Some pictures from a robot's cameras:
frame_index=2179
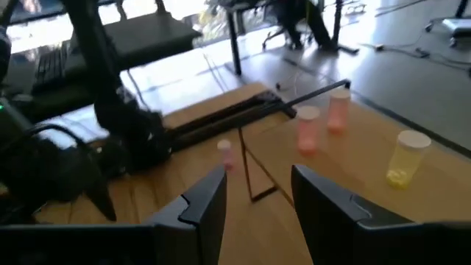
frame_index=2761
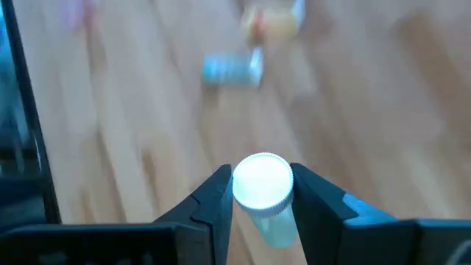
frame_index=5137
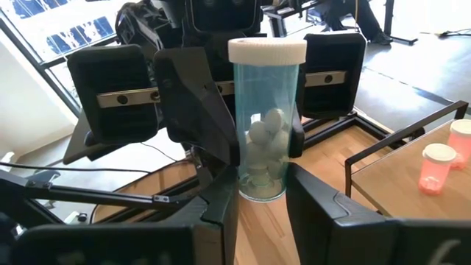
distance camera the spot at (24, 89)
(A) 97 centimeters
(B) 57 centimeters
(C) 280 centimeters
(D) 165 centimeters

C

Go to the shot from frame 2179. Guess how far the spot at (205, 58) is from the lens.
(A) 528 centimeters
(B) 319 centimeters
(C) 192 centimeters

B

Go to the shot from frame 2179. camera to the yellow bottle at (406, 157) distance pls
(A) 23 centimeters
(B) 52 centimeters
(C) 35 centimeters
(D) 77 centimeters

A

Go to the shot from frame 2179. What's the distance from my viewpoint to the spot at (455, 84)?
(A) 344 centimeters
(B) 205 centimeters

B

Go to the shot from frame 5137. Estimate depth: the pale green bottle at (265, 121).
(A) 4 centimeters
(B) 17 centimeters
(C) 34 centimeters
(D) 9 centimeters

D

